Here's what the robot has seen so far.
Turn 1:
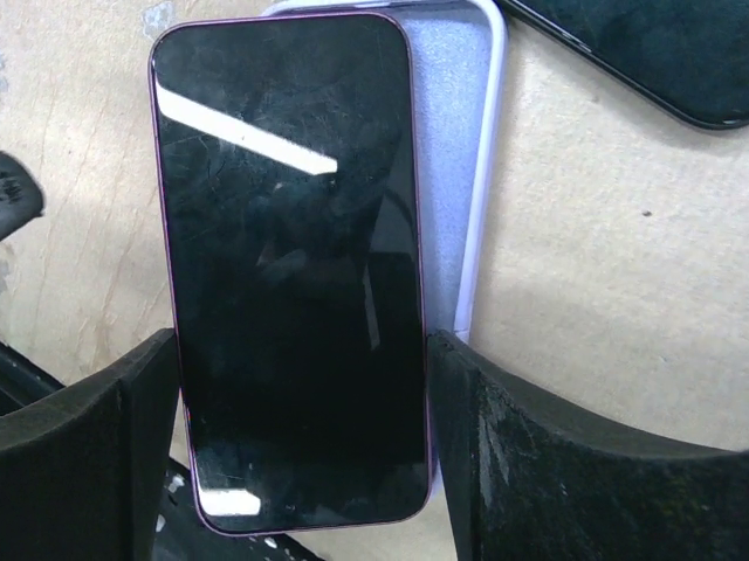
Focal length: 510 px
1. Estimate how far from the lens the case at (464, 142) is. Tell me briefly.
0.142m from the camera.
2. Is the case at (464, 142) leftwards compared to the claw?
No
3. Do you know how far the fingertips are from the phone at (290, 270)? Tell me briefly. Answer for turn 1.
approx 0.022m
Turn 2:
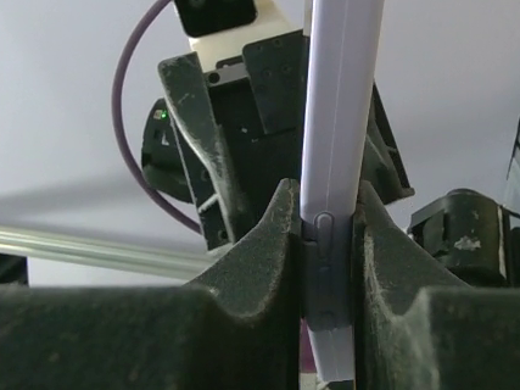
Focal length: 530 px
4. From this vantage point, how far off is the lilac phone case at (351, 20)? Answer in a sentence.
I'd say 0.091m.
